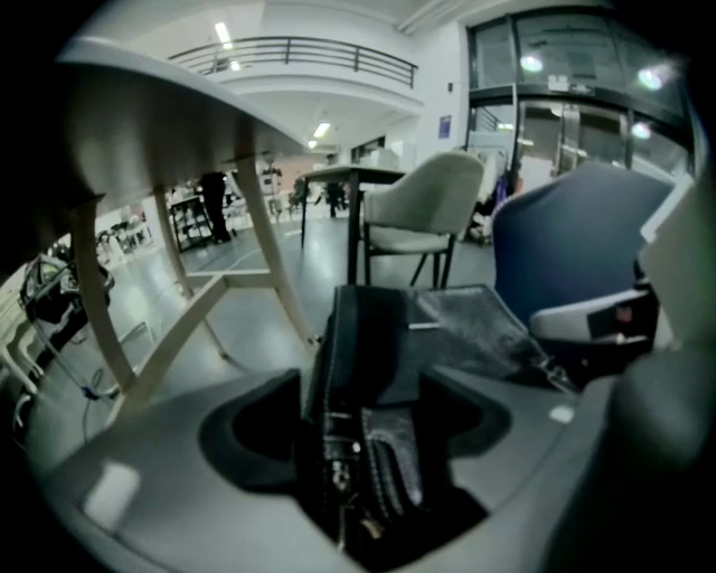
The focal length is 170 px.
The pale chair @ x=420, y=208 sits 48.0 cm from the camera.
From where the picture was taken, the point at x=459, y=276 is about 143.1 cm away.
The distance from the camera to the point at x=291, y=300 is 46.4 cm.
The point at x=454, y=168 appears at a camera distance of 38.0 cm.
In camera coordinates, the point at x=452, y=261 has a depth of 172.3 cm.
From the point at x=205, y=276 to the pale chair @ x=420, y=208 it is 70.4 cm.
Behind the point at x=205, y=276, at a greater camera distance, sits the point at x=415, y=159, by 268.2 cm.
